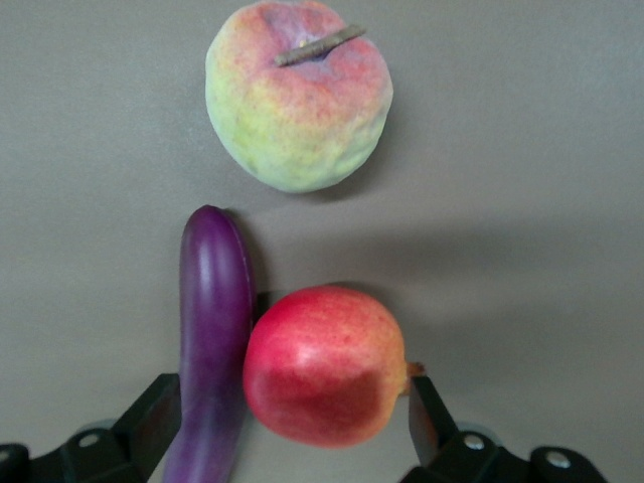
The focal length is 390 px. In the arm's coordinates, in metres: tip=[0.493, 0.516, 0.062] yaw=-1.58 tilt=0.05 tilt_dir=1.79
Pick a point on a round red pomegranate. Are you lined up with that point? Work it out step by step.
Round red pomegranate: pixel (325, 366)
Spot straight below the gripper: (298, 384)
Error right in the image ≈ 0.011 m
Error up in the image ≈ 0.010 m
Image right, in the arm's axes = (cos(yaw), sin(yaw)) = (cos(-1.58), sin(-1.58)) = (-0.009, -1.000)
Image up, in the arm's axes = (-sin(yaw), cos(yaw)) = (1.000, -0.009)
Move = error right * image right + error up * image up = 0.011 * (-0.009, -1.000) + 0.010 * (1.000, -0.009) = (0.010, -0.011) m
New position = tip + move = (0.493, 0.516) + (0.010, -0.011) = (0.503, 0.505) m
Length of the move = sqrt(0.010^2 + (-0.011)^2) = 0.015 m
Lined up (within 0.02 m)? 0.015 < 0.02, so yes
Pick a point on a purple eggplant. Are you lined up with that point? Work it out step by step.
Purple eggplant: pixel (217, 286)
Spot straight below the gripper: (298, 384)
Error right in the image ≈ -0.041 m
Error up in the image ≈ 0.037 m
Image right, in the arm's axes = (cos(yaw), sin(yaw)) = (cos(-1.58), sin(-1.58)) = (-0.009, -1.000)
Image up, in the arm's axes = (-sin(yaw), cos(yaw)) = (1.000, -0.009)
Move = error right * image right + error up * image up = -0.041 * (-0.009, -1.000) + 0.037 * (1.000, -0.009) = (0.037, 0.041) m
New position = tip + move = (0.493, 0.516) + (0.037, 0.041) = (0.530, 0.557) m
Length of the move = sqrt(0.037^2 + 0.041^2) = 0.055 m
Lined up (within 0.02 m)? 0.055 >= 0.02, so no
